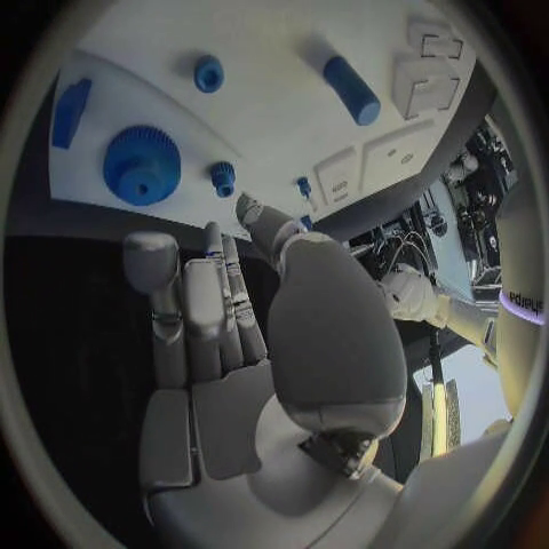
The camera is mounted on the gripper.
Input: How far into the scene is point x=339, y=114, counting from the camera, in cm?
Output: 9.6 centimetres
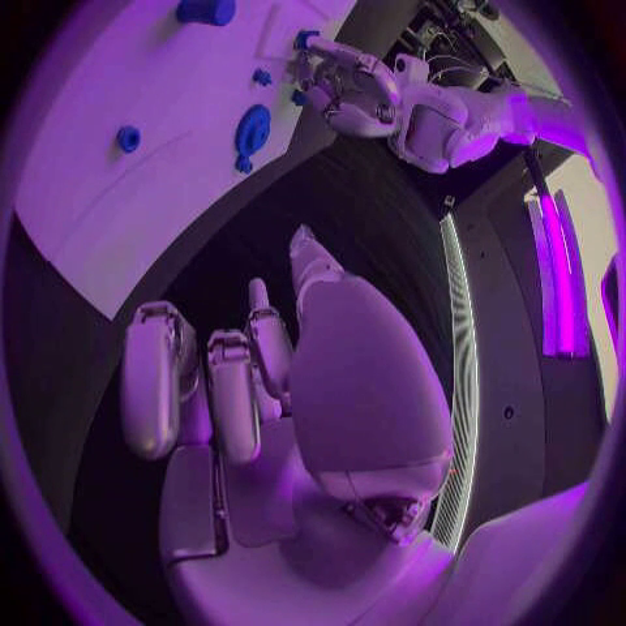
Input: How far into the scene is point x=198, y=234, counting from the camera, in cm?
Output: 23.2 centimetres
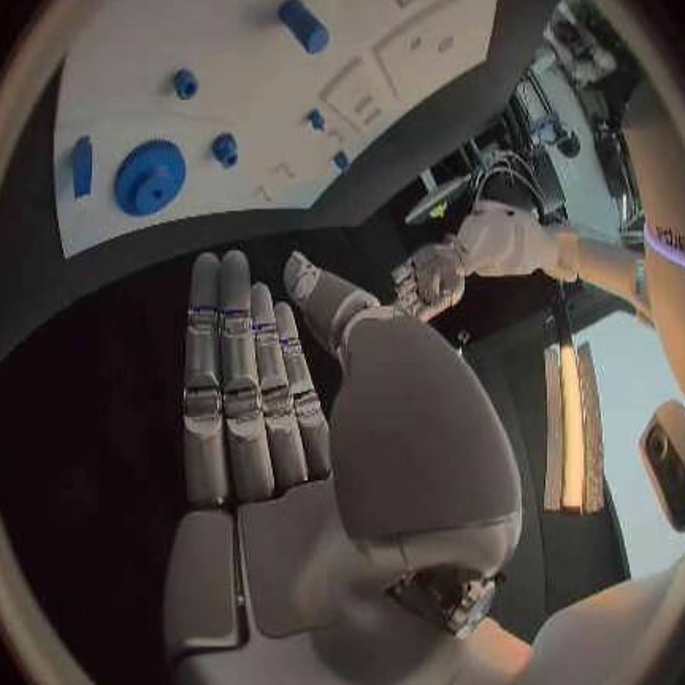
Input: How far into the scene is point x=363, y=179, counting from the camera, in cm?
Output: 42.8 centimetres
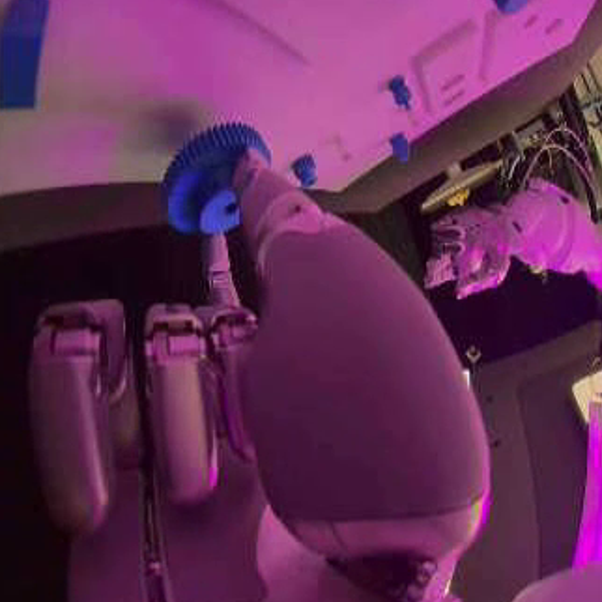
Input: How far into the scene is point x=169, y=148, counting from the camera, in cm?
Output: 12.2 centimetres
